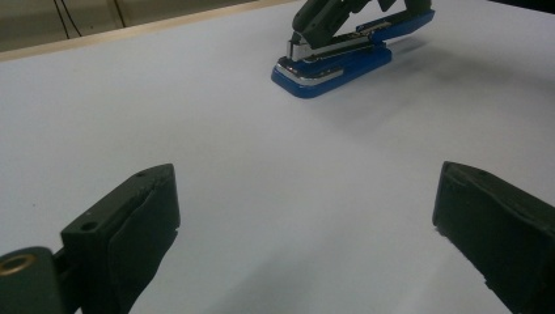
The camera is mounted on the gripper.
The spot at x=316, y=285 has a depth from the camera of 14 cm.
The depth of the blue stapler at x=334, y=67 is 26 cm.
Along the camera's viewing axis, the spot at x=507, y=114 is 25 cm out.
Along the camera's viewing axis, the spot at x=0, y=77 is 27 cm out.
